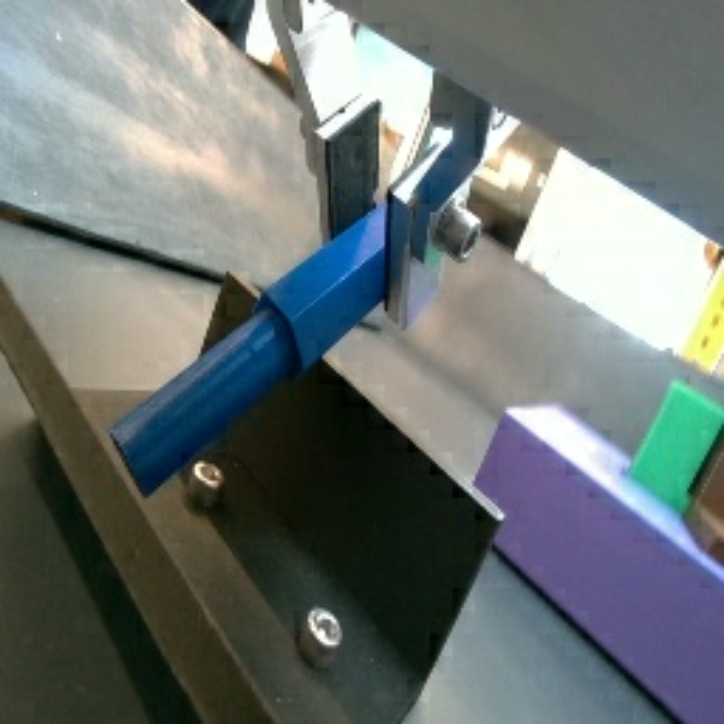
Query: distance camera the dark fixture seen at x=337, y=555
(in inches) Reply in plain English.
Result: From the viewpoint of this photo, the dark fixture seen at x=337, y=555 is 5.4 inches away.
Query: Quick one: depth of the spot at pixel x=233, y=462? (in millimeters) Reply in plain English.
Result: The depth of the spot at pixel x=233, y=462 is 157 millimeters.
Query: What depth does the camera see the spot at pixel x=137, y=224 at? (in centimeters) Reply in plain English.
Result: From where the picture was taken, the spot at pixel x=137, y=224 is about 29.9 centimeters away.
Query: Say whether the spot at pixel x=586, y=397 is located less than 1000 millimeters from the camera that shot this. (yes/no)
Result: Yes.
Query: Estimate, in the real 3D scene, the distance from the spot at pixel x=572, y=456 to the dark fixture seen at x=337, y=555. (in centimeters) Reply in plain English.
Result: As the crow flies, the spot at pixel x=572, y=456 to the dark fixture seen at x=337, y=555 is 14.8 centimeters.
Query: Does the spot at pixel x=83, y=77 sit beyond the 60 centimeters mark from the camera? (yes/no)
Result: No.
